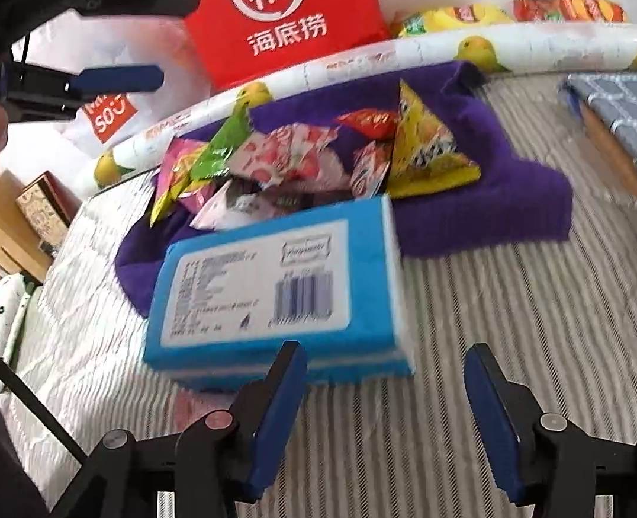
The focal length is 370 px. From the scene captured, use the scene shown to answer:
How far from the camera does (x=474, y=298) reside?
0.689 ft

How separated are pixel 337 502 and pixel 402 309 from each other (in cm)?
11.4

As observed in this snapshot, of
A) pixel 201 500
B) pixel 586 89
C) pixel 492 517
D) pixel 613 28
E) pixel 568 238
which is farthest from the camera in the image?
pixel 613 28

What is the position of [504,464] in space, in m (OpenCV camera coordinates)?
(0.041, 0.048, 0.067)

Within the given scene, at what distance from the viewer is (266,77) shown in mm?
375

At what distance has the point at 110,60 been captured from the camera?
35.7 cm

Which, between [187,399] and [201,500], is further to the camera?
[187,399]

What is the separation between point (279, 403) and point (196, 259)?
0.15 m

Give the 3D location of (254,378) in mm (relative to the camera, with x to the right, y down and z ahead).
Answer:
(-38, 68, 202)

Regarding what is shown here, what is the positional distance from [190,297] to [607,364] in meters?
0.24

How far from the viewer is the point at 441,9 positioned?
377 millimetres

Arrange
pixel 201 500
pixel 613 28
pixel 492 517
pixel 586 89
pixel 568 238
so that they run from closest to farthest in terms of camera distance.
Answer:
pixel 201 500
pixel 492 517
pixel 568 238
pixel 586 89
pixel 613 28

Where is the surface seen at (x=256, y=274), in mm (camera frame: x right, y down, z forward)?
(-35, 8, 200)

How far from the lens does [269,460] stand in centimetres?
7.8

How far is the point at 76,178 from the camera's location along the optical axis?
1.554 ft

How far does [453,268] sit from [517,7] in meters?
0.43

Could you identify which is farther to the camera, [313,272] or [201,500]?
[313,272]

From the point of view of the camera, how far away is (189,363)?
0.19 metres

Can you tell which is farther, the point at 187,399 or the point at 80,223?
the point at 80,223

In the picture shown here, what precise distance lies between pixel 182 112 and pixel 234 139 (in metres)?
0.19

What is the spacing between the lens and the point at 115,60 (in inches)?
14.11

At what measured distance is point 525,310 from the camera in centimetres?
19.2

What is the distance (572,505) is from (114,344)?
0.35 metres
